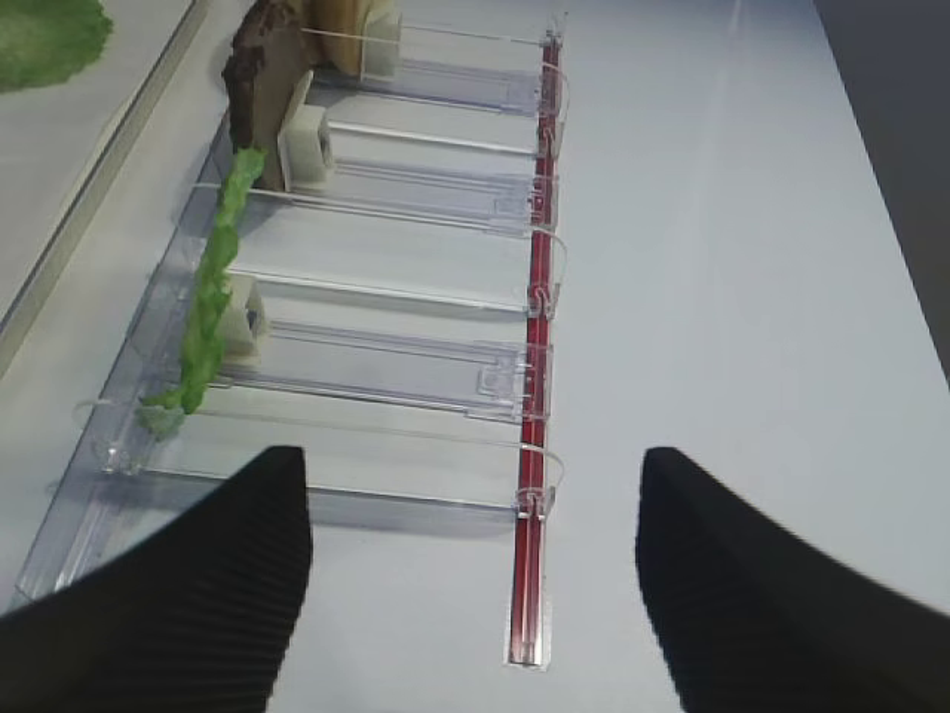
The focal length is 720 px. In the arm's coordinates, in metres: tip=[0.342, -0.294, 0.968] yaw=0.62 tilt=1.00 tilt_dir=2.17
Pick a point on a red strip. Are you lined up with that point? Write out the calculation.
Red strip: at (535, 446)
Going straight down, the gripper lands at: (455, 678)
Offset right in the picture ~ 0.032 m
Offset up in the picture ~ 0.091 m
Picture right, in the arm's axes = (cos(yaw), sin(yaw)) = (cos(0.62), sin(0.62)) = (0.814, 0.581)
Picture up, in the arm's axes = (-sin(yaw), cos(yaw)) = (-0.581, 0.814)
Move = offset right * picture right + offset up * picture up = 0.032 * (0.814, 0.581) + 0.091 * (-0.581, 0.814) = (-0.027, 0.093) m
Target = tip + move = (0.342, -0.294) + (-0.027, 0.093) = (0.315, -0.201) m
Distance to move = sqrt((-0.027)**2 + 0.093**2) = 0.097 m
Lined up (within 0.02 m)? 0.097 >= 0.02, so no
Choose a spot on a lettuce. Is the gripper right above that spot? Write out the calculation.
Lettuce: at (215, 296)
Going straight down, the gripper lands at: (455, 678)
Offset right in the picture ~ -0.079 m
Offset up in the picture ~ 0.089 m
Picture right, in the arm's axes = (cos(yaw), sin(yaw)) = (cos(0.62), sin(0.62)) = (0.814, 0.581)
Picture up, in the arm's axes = (-sin(yaw), cos(yaw)) = (-0.581, 0.814)
Move = offset right * picture right + offset up * picture up = -0.079 * (0.814, 0.581) + 0.089 * (-0.581, 0.814) = (-0.116, 0.027) m
Target = tip + move = (0.342, -0.294) + (-0.116, 0.027) = (0.226, -0.267) m
Distance to move = sqrt((-0.116)**2 + 0.027**2) = 0.119 m
Lined up (within 0.02 m)? 0.119 >= 0.02, so no
